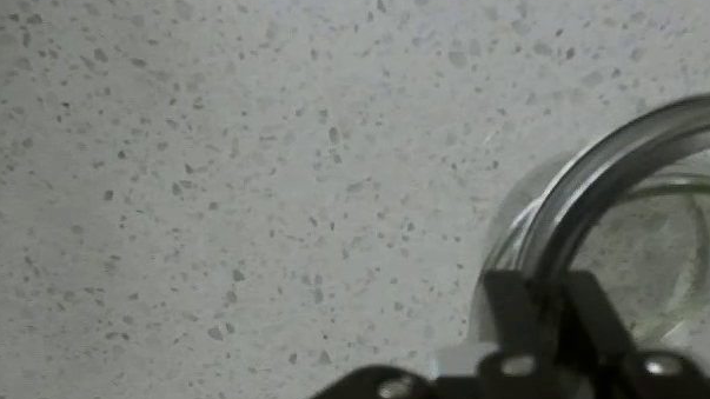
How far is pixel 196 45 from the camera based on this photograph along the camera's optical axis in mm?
243

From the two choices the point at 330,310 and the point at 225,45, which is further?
the point at 330,310

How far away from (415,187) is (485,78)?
3.7 cm

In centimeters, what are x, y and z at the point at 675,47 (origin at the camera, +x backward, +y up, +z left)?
(-23.8, 4.2, -8.8)

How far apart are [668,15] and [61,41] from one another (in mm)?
167

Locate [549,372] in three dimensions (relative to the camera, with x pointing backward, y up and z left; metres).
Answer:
(-0.124, -0.025, -0.028)

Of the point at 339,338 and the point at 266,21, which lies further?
the point at 339,338

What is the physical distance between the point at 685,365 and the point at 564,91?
129 mm

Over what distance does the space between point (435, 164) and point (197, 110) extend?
70 millimetres

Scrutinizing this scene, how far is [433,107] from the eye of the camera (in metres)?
0.245

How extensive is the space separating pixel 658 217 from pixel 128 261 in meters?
0.158

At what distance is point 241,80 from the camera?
245 millimetres

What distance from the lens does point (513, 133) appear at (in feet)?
0.809

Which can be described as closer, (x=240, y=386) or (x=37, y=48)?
(x=37, y=48)

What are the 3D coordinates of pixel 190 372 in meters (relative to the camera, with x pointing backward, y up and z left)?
(-0.272, -0.055, 0.052)

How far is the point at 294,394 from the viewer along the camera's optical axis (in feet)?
0.894

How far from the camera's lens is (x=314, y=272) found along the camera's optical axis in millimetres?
261

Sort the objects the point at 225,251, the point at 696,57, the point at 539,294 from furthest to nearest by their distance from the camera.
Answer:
the point at 225,251, the point at 696,57, the point at 539,294

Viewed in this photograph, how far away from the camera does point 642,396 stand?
0.118 m

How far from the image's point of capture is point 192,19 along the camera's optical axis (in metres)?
0.241

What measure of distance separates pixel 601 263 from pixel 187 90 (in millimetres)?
131

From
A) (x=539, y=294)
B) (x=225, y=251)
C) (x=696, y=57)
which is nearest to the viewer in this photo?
(x=539, y=294)

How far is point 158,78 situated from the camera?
24.6 cm
